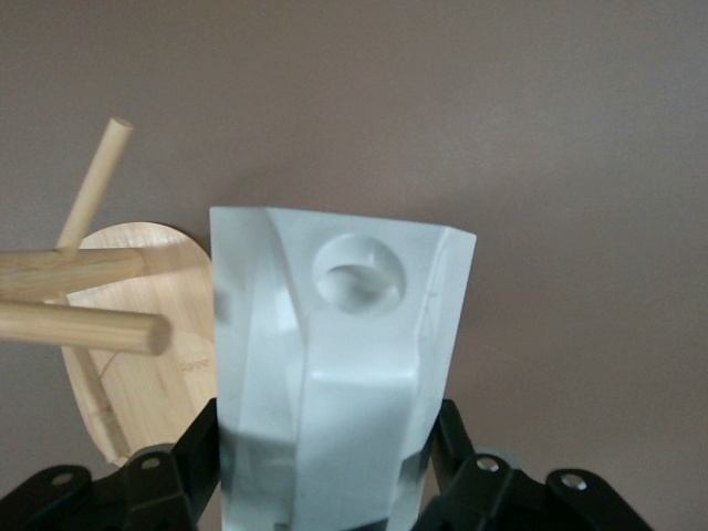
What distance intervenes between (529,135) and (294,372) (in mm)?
407

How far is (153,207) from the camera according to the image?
357 millimetres

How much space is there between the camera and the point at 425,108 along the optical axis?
15.88 inches

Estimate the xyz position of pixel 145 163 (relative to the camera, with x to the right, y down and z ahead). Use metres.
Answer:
(-0.176, -0.089, 0.354)

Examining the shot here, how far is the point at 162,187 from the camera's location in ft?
1.18

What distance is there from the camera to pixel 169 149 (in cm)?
35.8

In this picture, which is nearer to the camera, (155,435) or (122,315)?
(122,315)

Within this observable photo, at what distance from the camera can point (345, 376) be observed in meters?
0.10

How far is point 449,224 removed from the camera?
1.363 feet

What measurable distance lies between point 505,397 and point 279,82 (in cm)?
37.5

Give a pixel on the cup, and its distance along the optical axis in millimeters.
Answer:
(344, 354), 97 millimeters

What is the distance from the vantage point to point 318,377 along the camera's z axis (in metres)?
0.10

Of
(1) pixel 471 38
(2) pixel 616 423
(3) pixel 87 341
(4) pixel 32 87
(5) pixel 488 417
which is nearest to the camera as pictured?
(3) pixel 87 341

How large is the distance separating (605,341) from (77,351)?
0.48m

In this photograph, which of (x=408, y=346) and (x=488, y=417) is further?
(x=488, y=417)

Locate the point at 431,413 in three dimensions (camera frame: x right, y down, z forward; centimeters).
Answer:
(2.2, 4.3, 12.8)

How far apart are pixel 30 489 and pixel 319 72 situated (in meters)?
0.36

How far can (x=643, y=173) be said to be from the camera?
46.0 cm
